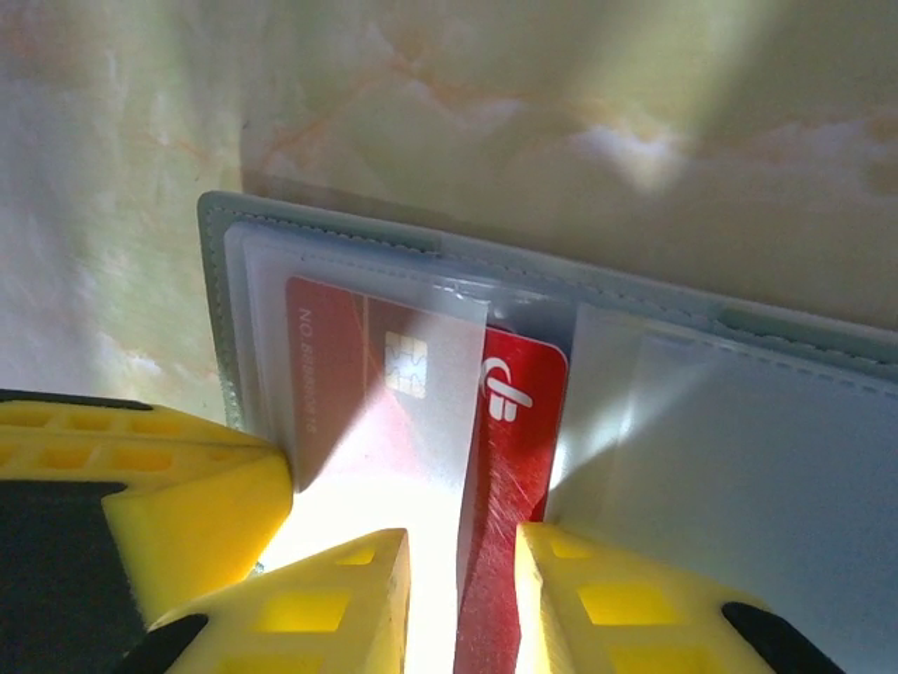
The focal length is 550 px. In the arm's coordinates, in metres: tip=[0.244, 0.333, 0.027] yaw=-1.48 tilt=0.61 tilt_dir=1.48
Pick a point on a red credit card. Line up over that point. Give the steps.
Red credit card: at (519, 421)
Spot straight below the gripper: (494, 519)
Gap right in the picture ≈ 0.005 m
Gap up in the picture ≈ 0.022 m
Picture right, in the arm's axes = (cos(yaw), sin(yaw)) = (cos(-1.48), sin(-1.48)) = (0.091, -0.996)
Picture up, in the arm's axes = (-sin(yaw), cos(yaw)) = (0.996, 0.091)
Move = gap right · picture right + gap up · picture up = 0.005 · (0.091, -0.996) + 0.022 · (0.996, 0.091) = (0.022, -0.003) m
Goal = tip + move = (0.244, 0.333) + (0.022, -0.003) = (0.266, 0.330) m
Distance to move = √(0.022² + (-0.003)²) = 0.022 m
Lined up before the move (within 0.02 m)? 0.022 ≥ 0.02, so no
